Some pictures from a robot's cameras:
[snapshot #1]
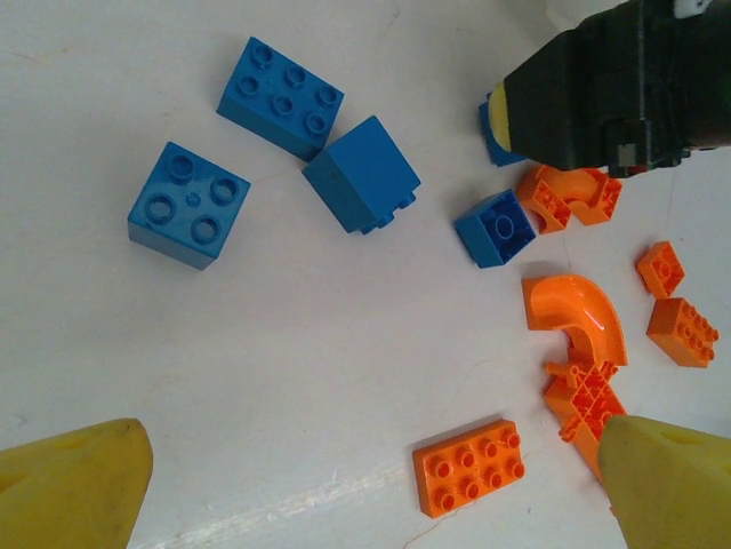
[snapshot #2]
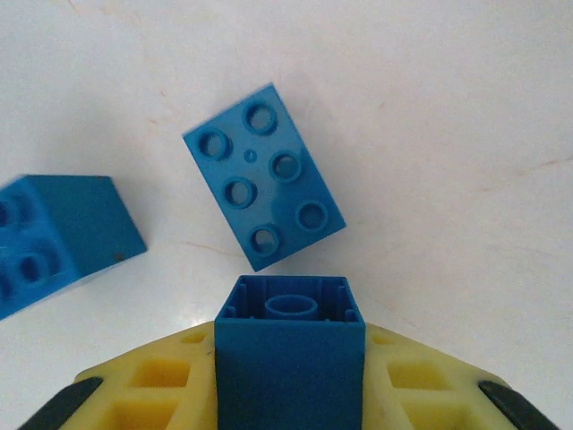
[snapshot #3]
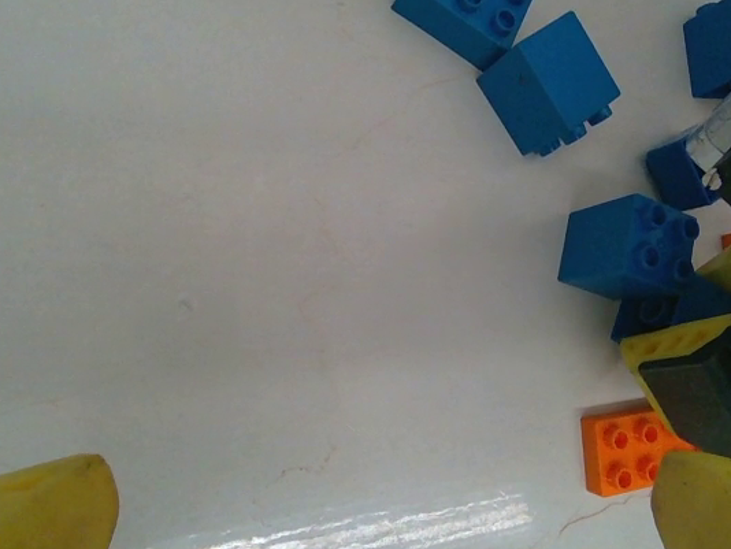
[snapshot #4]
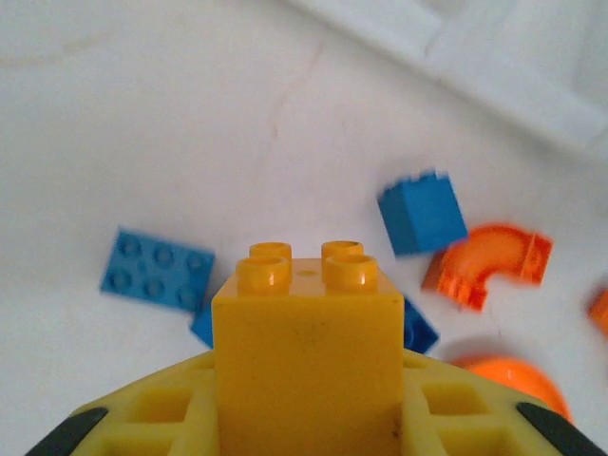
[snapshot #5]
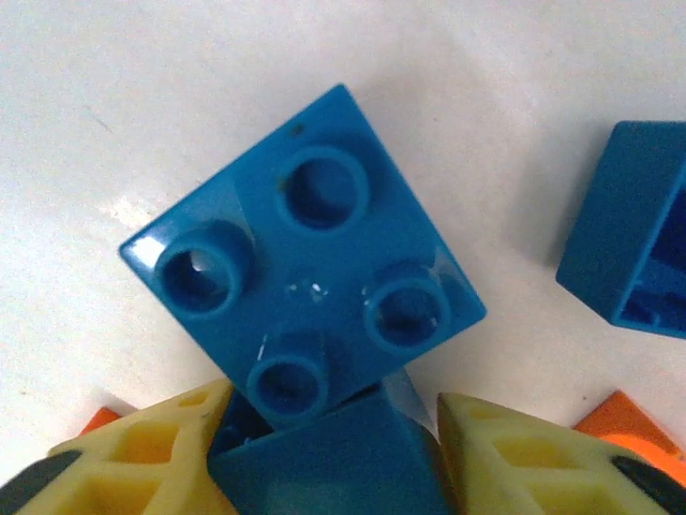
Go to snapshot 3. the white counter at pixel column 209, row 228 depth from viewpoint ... 18.8 centimeters
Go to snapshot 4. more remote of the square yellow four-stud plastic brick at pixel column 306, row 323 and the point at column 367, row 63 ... the point at column 367, row 63
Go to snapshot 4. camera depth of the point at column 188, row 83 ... 21.5 centimeters
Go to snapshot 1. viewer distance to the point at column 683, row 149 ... 18.5 centimeters
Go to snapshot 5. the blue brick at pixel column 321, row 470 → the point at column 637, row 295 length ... 6.1 centimeters
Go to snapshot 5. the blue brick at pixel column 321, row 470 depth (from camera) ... 6.5 centimeters
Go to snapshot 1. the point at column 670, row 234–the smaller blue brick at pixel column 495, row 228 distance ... 20.8 centimeters
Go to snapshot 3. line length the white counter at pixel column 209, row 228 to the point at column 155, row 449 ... 7.6 centimeters
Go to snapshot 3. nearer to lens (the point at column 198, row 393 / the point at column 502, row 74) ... the point at column 198, row 393
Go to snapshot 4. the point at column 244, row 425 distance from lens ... 6.1 centimeters
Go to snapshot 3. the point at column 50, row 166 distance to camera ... 17.4 centimeters
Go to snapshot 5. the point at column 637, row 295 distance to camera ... 7.2 centimeters
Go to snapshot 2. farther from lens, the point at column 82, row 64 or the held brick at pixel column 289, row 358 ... the point at column 82, row 64
